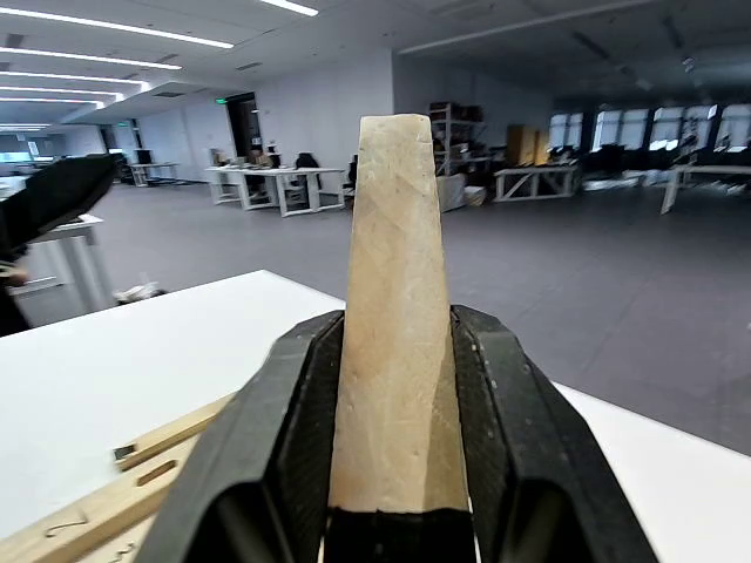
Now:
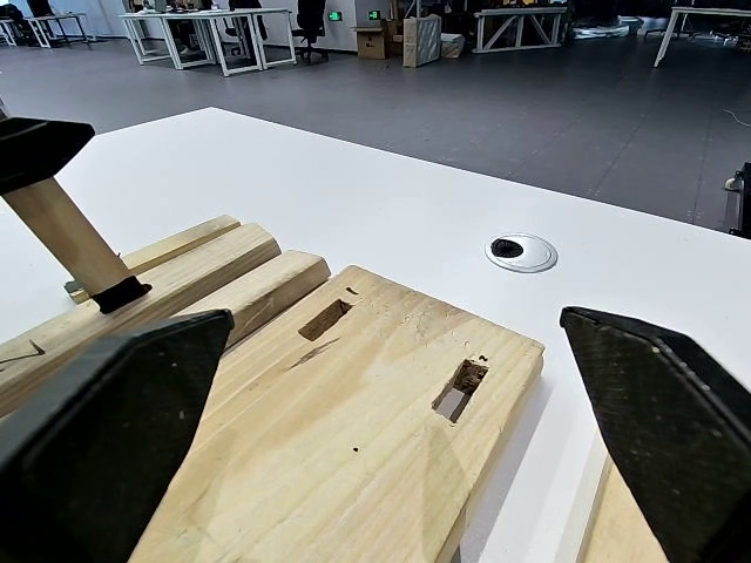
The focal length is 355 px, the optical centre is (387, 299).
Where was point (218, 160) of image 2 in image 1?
[256, 323]
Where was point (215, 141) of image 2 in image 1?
[257, 304]
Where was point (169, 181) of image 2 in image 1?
[213, 342]
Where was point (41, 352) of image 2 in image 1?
[86, 521]
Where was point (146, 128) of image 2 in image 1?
[206, 287]
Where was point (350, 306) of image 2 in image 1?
hidden
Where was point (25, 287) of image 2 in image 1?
[81, 444]
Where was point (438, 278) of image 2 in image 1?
hidden
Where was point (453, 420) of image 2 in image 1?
out of view
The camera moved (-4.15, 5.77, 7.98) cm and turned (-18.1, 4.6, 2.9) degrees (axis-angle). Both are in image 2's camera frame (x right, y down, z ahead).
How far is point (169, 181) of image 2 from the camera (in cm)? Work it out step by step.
Same point in image 1: (213, 342)
Lens distortion: small
With the camera's turn undone = (213, 342) rotated by (18.1, -4.6, -2.9) degrees = (174, 238)
Shift in y = 238 − 181 = 57 px
Pixels from centre = 238 − 299 = -61 px
Depth = (focal length × move down − pixels from centre × move ahead) ÷ shift = (355 × 5.77 − (-61) × 7.98) ÷ 57 = (2048.35 − (-486.78)) ÷ 57 = 2535.13 ÷ 57 = 44.5 cm
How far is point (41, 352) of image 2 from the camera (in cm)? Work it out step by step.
Same point in image 1: (86, 521)
Lens distortion: small
With the camera's turn undone = (86, 521) rotated by (18.1, -4.6, -2.9) degrees = (89, 410)
Shift in y = 410 − 352 = 58 px
Pixels from centre = 410 − 299 = 111 px
Depth = (focal length × move down − pixels from centre × move ahead) ÷ shift = (355 × 5.77 − 111 × 7.98) ÷ 58 = (2048.35 − 885.78) ÷ 58 = 1162.57 ÷ 58 = 20.0 cm
